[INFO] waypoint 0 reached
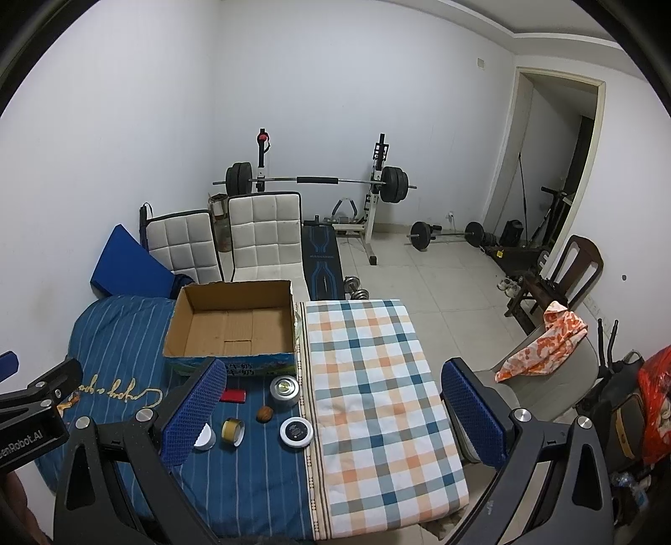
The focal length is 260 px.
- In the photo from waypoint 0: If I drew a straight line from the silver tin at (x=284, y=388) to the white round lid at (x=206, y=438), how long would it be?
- The distance is about 9.0 inches.
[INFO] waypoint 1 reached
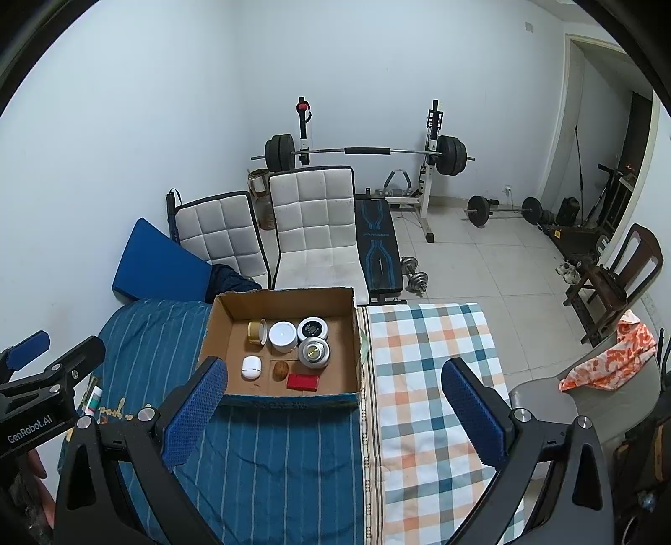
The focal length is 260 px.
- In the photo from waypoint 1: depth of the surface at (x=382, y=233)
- It's about 71.8 inches away.
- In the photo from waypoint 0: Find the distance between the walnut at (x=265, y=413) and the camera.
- Roughly 21.2 inches from the viewpoint.
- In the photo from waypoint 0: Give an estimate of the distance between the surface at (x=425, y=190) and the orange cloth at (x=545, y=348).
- The distance is about 85.4 inches.
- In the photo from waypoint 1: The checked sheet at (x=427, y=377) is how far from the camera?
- Maybe 21.6 inches.
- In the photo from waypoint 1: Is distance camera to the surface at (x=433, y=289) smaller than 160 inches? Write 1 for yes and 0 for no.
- 1
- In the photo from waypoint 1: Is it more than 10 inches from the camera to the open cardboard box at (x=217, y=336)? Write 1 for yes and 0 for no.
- 1
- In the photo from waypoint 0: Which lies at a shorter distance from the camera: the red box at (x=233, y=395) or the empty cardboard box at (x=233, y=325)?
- The red box is the nearer one.
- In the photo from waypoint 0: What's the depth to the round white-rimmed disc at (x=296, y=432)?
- About 20.2 inches from the camera.
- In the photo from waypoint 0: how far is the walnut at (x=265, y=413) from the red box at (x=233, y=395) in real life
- The distance is about 4.0 inches.
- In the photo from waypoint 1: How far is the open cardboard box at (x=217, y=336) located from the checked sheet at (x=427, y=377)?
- Estimated: 20.3 inches.
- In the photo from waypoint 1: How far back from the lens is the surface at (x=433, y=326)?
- That's 25.3 inches.
